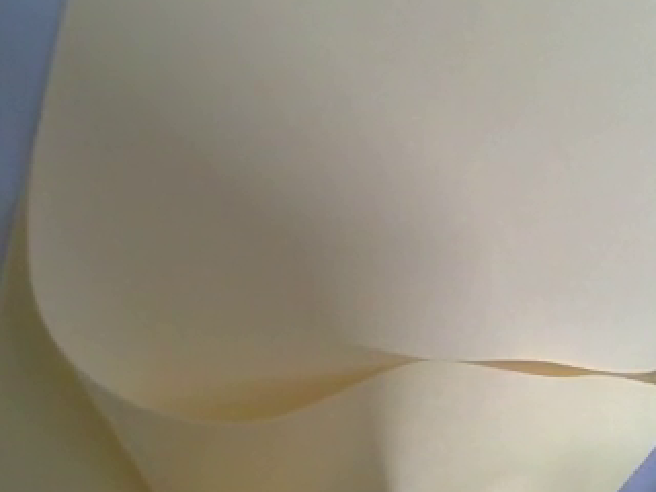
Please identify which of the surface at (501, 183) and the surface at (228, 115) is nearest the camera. the surface at (228, 115)
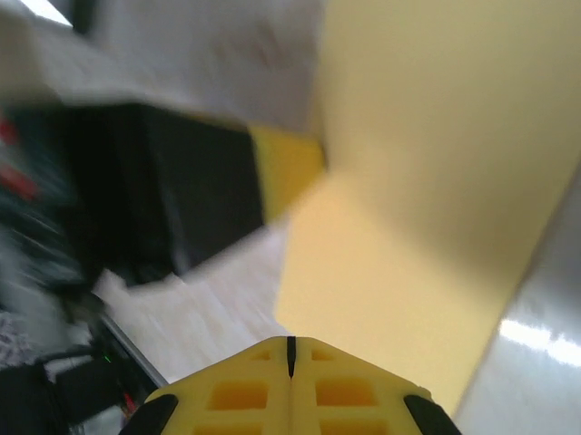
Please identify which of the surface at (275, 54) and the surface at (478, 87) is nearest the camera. the surface at (478, 87)
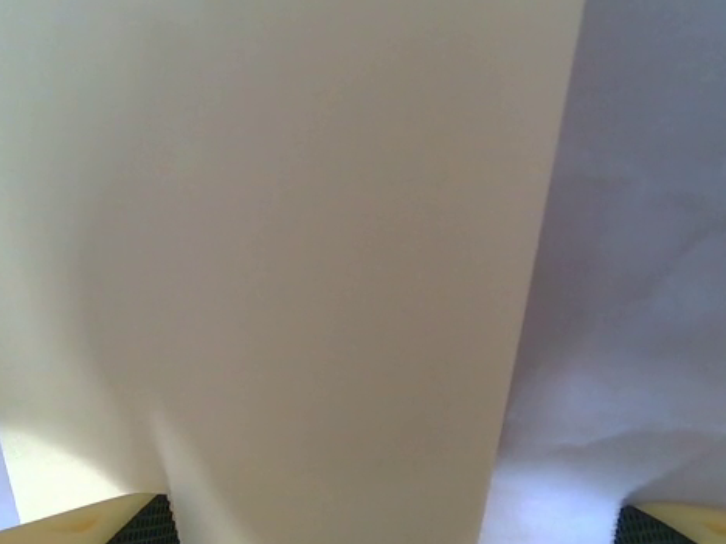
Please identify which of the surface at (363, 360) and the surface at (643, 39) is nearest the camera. the surface at (643, 39)
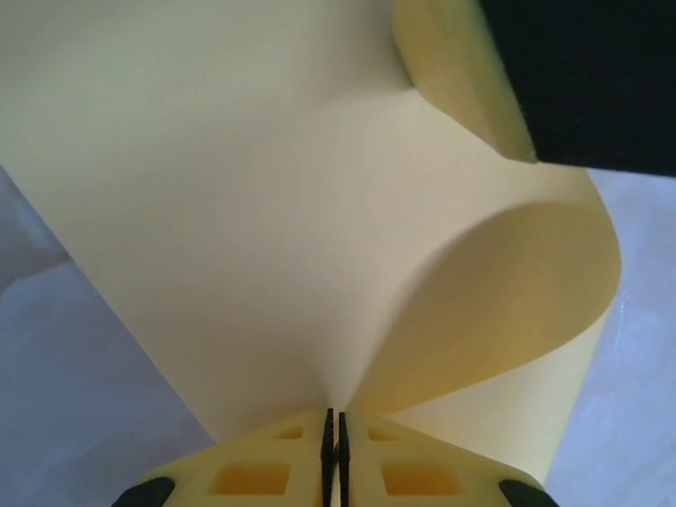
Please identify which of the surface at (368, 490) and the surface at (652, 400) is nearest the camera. the surface at (368, 490)
